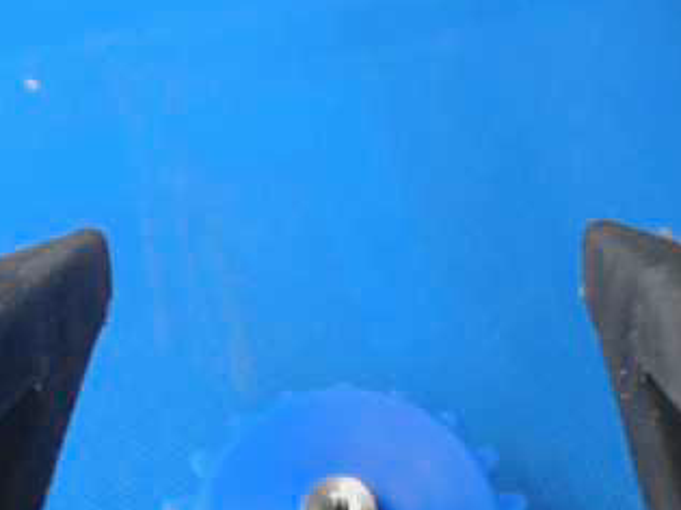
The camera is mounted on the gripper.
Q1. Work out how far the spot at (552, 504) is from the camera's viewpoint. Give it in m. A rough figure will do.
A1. About 0.26 m.

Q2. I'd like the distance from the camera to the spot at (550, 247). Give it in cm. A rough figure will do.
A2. That's 29 cm.

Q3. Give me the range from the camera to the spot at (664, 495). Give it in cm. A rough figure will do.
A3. Roughly 13 cm.

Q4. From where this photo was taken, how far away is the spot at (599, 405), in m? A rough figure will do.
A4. The spot at (599, 405) sits about 0.27 m away.

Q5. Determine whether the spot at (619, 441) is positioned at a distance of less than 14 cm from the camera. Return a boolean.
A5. false

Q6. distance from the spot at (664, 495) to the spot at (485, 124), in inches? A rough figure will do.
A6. It comes to 7 in.

